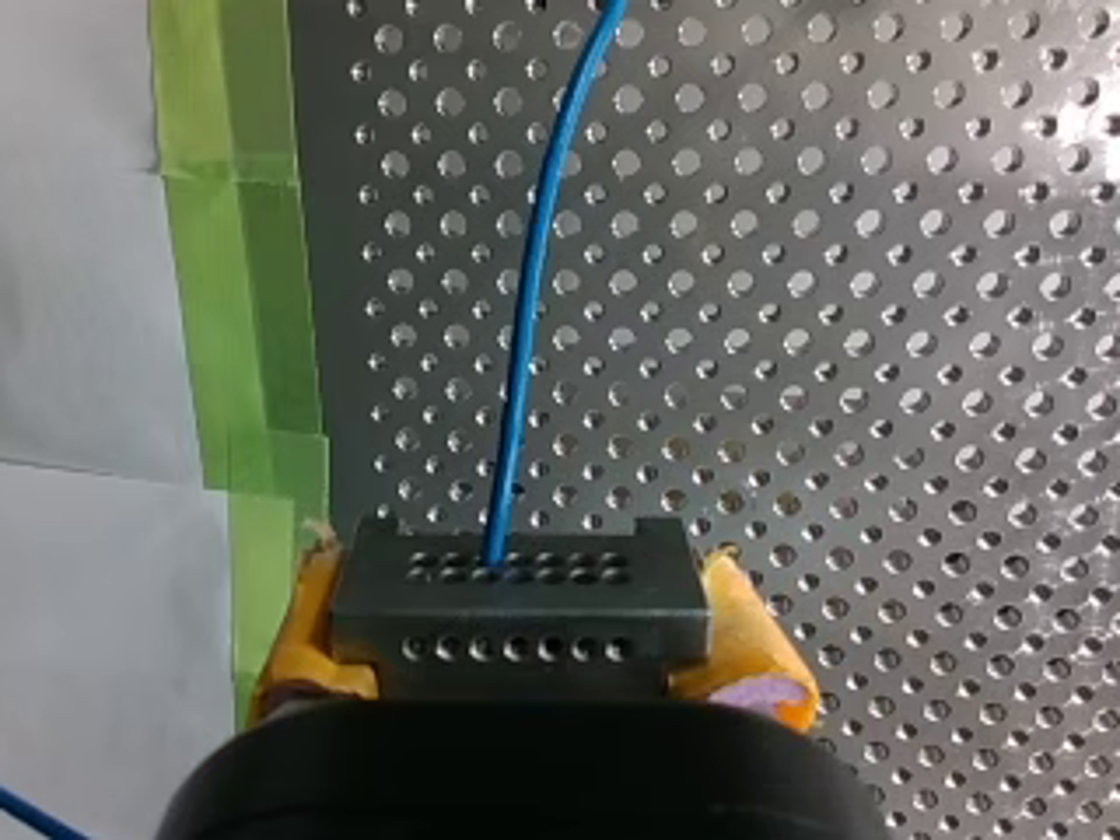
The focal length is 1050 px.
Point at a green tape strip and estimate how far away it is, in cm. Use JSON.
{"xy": [222, 40], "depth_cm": 36.1}
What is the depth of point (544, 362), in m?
0.38
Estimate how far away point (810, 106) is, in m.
0.34
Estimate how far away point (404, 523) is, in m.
0.41
